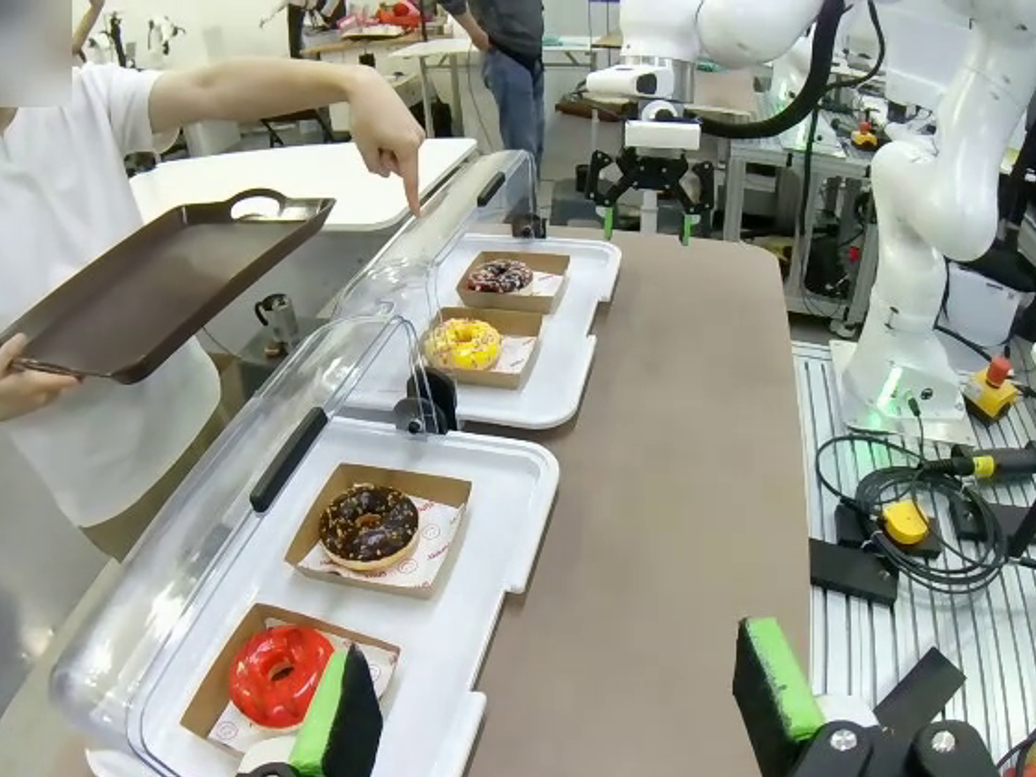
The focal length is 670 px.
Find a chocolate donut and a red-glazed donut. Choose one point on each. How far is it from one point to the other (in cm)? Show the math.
Chocolate donut: pixel (505, 276), depth ≈ 95.0 cm
Red-glazed donut: pixel (276, 674), depth ≈ 48.9 cm
Offset across the image ≈ 47.4 cm
Depth offset = 95.0 - 48.9 = 46.1 cm
Total distance = sqrt(offset across the image^2 + depth offset^2) = sqrt(47.4^2 + 46.1^2) = 66.1 cm
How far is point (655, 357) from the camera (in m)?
0.873
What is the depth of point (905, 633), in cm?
65.2
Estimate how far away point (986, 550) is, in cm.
68.1
